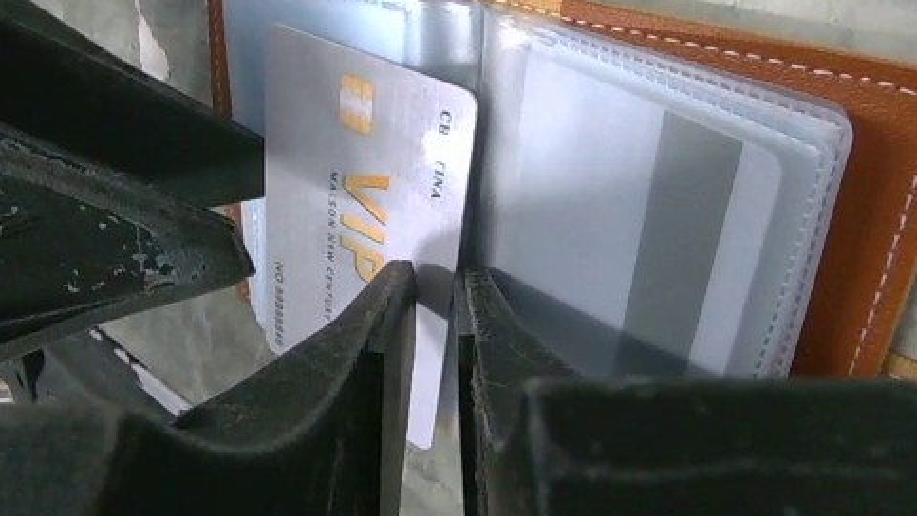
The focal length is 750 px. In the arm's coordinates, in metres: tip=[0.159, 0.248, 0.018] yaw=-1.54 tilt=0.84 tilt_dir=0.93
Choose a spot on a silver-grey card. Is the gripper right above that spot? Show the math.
Silver-grey card: at (371, 139)
Spot straight below the gripper: (448, 270)
Offset right in the image: about -0.017 m
Offset up in the image: about 0.025 m
Image right, in the arm's axes = (cos(yaw), sin(yaw)) = (cos(-1.54), sin(-1.54)) = (0.031, -1.000)
Image up, in the arm's axes = (-sin(yaw), cos(yaw)) = (1.000, 0.031)
Move = offset right * image right + offset up * image up = -0.017 * (0.031, -1.000) + 0.025 * (1.000, 0.031) = (0.024, 0.018) m
Target = tip + move = (0.159, 0.248) + (0.024, 0.018) = (0.183, 0.266) m
Length of the move = sqrt(0.024^2 + 0.018^2) = 0.030 m
Lined up (within 0.02 m)? 0.030 >= 0.02, so no
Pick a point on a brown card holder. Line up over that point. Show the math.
Brown card holder: at (908, 110)
Spot straight below the gripper: (448, 270)
Offset right in the image: about 0.071 m
Offset up in the image: about 0.047 m
Image right, in the arm's axes = (cos(yaw), sin(yaw)) = (cos(-1.54), sin(-1.54)) = (0.031, -1.000)
Image up, in the arm's axes = (-sin(yaw), cos(yaw)) = (1.000, 0.031)
Move = offset right * image right + offset up * image up = 0.071 * (0.031, -1.000) + 0.047 * (1.000, 0.031) = (0.049, -0.070) m
Target = tip + move = (0.159, 0.248) + (0.049, -0.070) = (0.208, 0.178) m
Length of the move = sqrt(0.049^2 + (-0.070)^2) = 0.085 m
Lined up before the move (within 0.02 m)? 0.085 >= 0.02, so no
